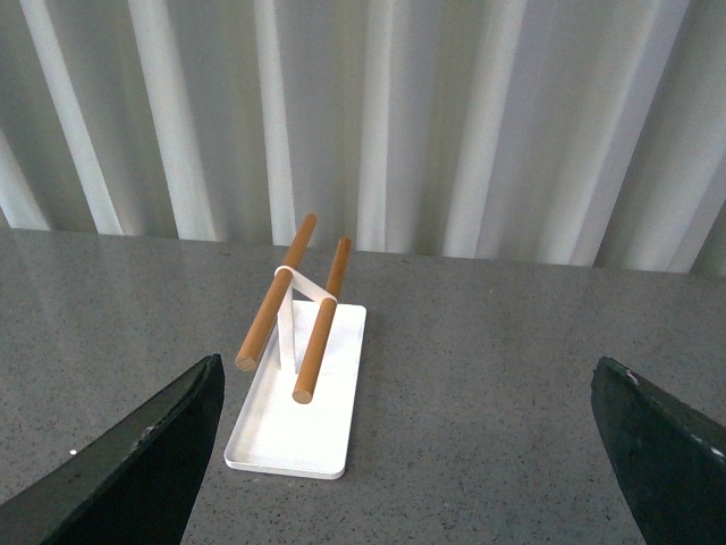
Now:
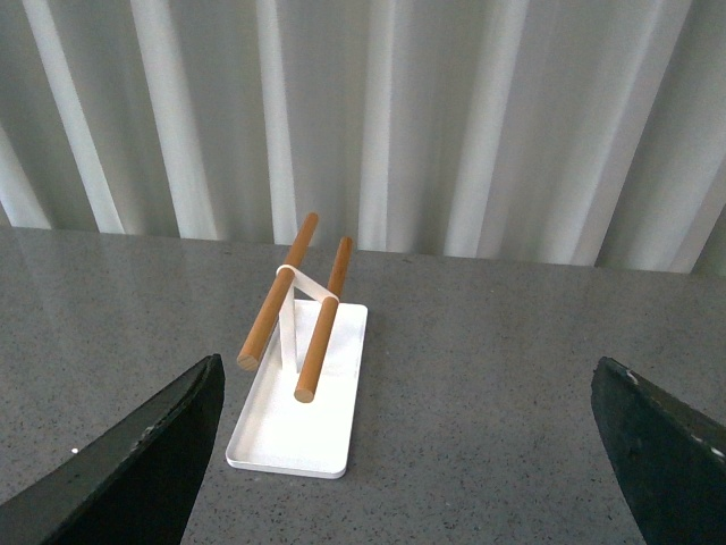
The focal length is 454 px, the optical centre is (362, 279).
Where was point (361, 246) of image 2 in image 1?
[359, 247]
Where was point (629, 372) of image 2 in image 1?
on the gripper
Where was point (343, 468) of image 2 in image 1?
[341, 469]
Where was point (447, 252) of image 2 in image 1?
[446, 253]
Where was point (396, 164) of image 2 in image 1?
[394, 164]
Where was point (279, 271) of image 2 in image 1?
[277, 272]
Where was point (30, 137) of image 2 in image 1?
[28, 139]
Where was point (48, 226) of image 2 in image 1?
[46, 227]
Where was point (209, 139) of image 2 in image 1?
[207, 140]
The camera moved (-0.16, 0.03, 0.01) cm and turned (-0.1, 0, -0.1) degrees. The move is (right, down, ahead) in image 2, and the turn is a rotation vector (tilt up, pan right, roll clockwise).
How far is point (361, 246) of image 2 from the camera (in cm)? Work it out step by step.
In image 1: (359, 247)
Lens distortion: small
With the camera's turn undone = (359, 247) rotated by (0.1, 0, 0.1) degrees = (359, 246)
Parallax in x = 359 - 361 = -2 px, too small to triangulate
Depth by eye ≈ 74.5 cm
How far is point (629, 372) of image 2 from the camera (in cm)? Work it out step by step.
In image 1: it moves with the camera, so can't triangulate
Depth by eye ≈ 9.1 cm
